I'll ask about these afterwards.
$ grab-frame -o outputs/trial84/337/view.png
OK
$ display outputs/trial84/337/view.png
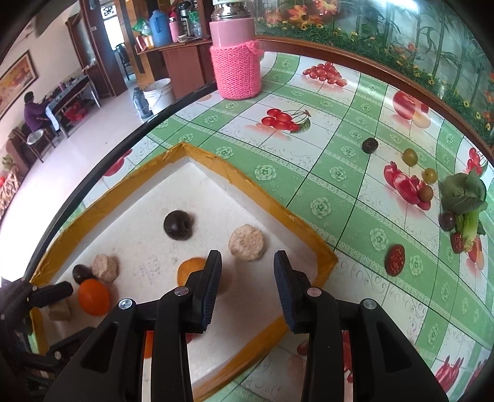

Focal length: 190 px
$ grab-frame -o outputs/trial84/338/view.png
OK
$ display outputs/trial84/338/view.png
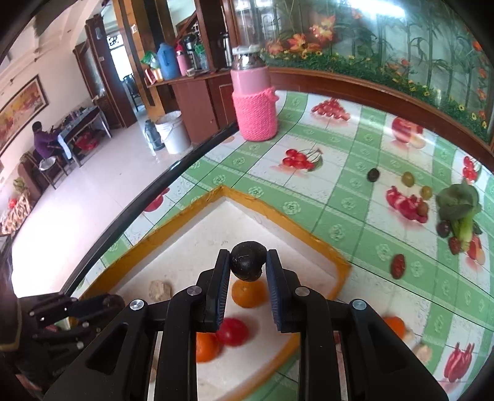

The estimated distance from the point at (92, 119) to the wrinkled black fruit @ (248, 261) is 366.1 centimeters.
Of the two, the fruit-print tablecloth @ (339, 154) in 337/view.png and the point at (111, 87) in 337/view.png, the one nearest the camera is the fruit-print tablecloth @ (339, 154) in 337/view.png.
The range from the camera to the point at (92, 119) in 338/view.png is 219.8 centimeters.
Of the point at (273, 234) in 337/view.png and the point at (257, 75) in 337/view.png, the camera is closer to the point at (273, 234) in 337/view.png.
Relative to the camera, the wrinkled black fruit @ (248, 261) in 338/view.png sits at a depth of 11.2 centimeters.
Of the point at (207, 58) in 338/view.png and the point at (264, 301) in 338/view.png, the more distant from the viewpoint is the point at (207, 58) in 338/view.png.
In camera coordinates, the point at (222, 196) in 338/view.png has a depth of 25.2 centimeters.
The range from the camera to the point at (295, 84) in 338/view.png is 93.8 centimeters.
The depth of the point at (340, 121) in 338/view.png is 35.7 centimeters.
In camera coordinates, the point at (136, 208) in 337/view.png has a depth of 18.3 centimeters.
